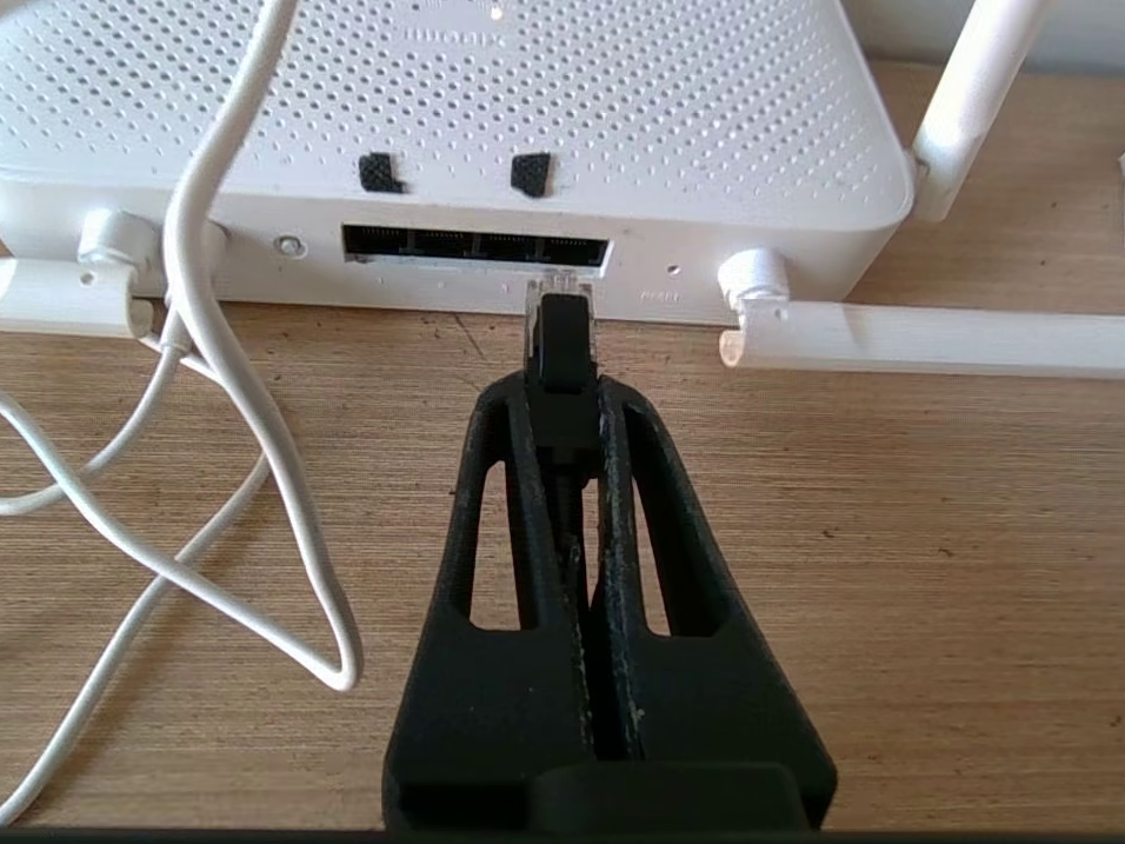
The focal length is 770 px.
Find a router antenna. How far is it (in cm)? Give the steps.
Location: (957, 115)
Opposite edges: (938, 86), (995, 115)
Size in pixels = sqrt((995 - 938)^2 + (115 - 86)^2) = 64 px
Physical size: about 1.4 cm
Distance = focal length * physical size / size in pixels = 770 * 1.4 / 64 = 16.8 cm
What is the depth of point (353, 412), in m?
0.162
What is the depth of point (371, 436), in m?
0.159
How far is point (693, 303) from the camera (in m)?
0.175
